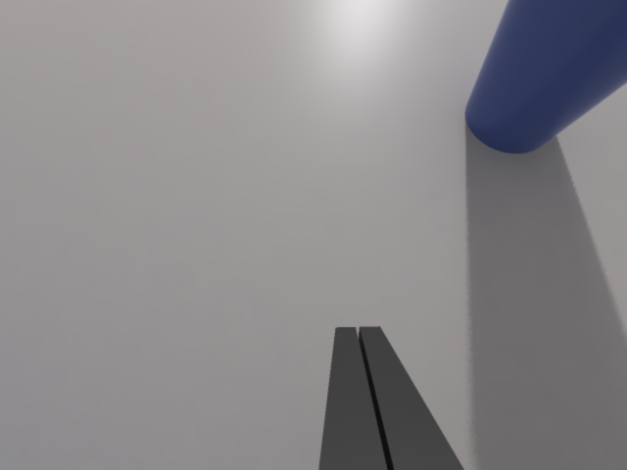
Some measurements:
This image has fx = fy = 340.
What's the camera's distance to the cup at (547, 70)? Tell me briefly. It's roughly 6.3 inches from the lens.
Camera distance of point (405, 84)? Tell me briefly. Roughly 9.6 inches.
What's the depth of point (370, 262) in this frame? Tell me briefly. Roughly 7.8 inches from the viewpoint.
